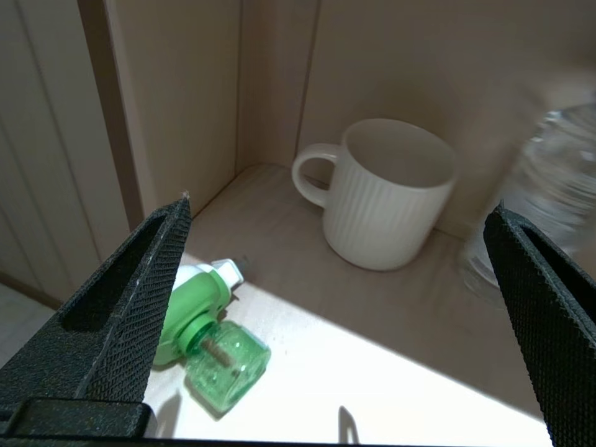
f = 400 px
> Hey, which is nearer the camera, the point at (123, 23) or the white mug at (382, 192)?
I'd say the point at (123, 23).
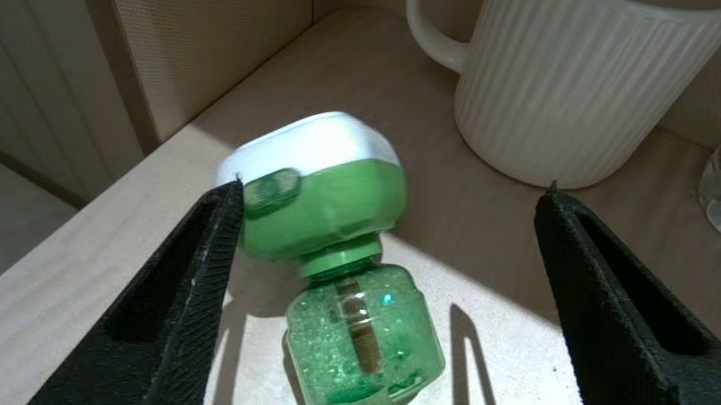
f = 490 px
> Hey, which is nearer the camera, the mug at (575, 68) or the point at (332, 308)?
I'd say the point at (332, 308).
